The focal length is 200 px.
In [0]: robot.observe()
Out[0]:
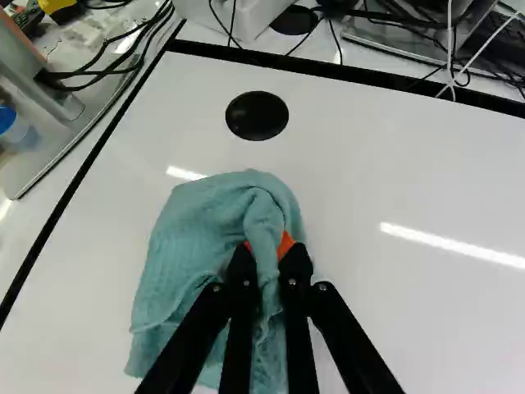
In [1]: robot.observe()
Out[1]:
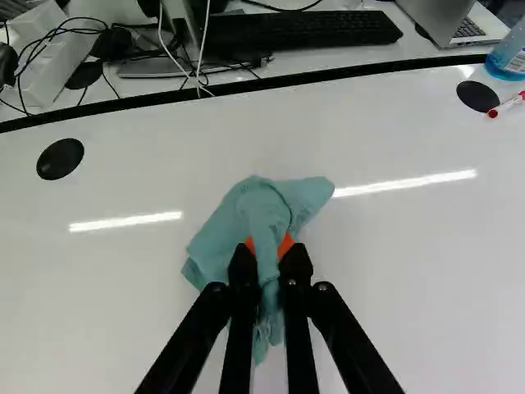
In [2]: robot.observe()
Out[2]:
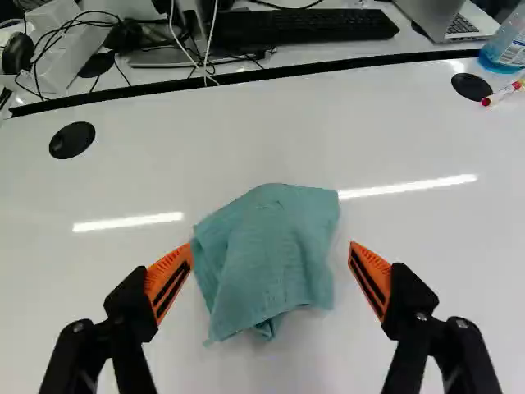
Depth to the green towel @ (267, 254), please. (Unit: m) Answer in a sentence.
That's 0.232m.
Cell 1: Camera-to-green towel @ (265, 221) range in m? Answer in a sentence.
I'd say 0.152m.
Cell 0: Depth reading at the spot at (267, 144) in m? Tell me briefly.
0.262m or so.
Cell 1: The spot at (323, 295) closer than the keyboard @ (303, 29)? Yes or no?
yes
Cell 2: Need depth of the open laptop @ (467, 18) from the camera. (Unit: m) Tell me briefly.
0.469m, roughly.
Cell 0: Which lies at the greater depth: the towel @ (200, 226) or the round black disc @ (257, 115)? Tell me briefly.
The round black disc.
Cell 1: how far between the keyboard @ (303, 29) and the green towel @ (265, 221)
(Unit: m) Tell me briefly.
Close to 0.481m.
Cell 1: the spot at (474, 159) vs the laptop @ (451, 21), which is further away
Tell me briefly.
Looks like the laptop @ (451, 21).
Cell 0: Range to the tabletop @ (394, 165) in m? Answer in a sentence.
That's 0.248m.
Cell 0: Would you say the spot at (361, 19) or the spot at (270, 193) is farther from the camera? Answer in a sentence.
I think the spot at (361, 19).
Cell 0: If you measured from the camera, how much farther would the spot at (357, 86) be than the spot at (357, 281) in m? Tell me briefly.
Just about 0.092m.
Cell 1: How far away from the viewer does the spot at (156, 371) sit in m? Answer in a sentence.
It's about 0.082m away.
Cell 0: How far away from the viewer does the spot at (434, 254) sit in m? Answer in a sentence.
The depth is 0.210m.
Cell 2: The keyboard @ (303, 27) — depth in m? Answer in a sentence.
It's roughly 0.439m from the lens.
